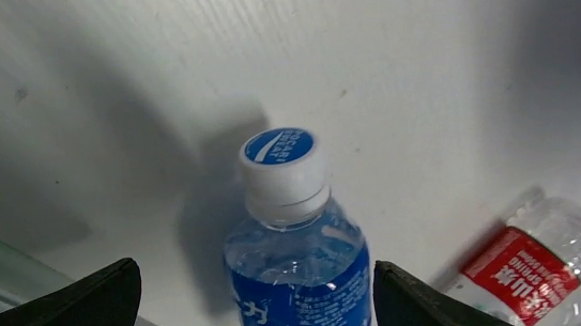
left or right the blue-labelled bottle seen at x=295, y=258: right
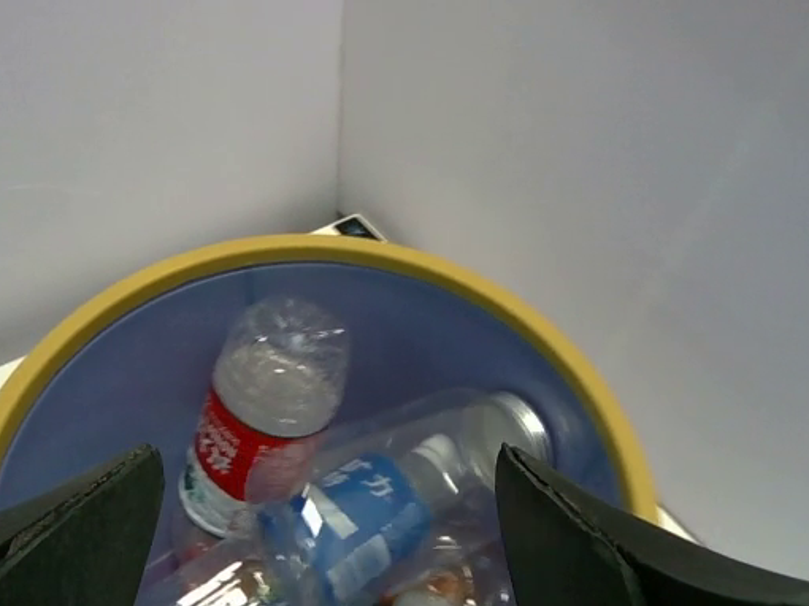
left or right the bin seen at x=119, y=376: left
